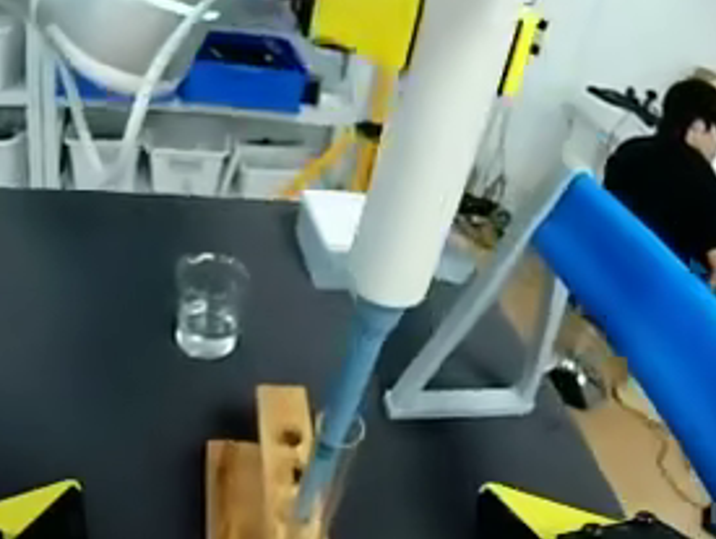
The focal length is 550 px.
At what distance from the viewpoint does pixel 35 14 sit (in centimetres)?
34.1

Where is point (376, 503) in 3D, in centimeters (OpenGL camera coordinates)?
(1.9, -18.9, -41.9)

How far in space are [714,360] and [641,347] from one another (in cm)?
5.2

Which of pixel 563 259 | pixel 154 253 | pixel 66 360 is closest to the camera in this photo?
pixel 563 259

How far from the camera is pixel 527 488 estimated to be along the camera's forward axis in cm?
46.7

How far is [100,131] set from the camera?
195.4 centimetres

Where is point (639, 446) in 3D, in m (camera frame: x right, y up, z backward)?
(1.018, -0.603, -1.699)

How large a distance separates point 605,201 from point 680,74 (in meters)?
3.189

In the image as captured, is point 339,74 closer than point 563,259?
No

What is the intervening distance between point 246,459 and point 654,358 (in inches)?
12.03

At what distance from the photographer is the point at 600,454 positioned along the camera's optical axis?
1.628 meters

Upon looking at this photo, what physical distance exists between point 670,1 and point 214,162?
2.629m

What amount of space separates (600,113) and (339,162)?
3.864ft

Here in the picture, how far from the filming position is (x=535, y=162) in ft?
9.445

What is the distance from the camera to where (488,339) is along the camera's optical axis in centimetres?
64.4

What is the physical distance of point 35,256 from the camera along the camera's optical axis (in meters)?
0.564

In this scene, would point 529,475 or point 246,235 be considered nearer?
point 529,475

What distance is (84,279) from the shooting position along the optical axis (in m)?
0.555

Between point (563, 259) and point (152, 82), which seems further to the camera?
point (563, 259)

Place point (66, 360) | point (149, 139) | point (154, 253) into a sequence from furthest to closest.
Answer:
point (149, 139)
point (154, 253)
point (66, 360)

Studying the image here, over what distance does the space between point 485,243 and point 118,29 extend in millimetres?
2425

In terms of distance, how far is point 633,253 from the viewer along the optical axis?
1.059 ft

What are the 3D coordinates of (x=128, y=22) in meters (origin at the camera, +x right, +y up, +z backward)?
(-0.146, 0.167, -0.316)
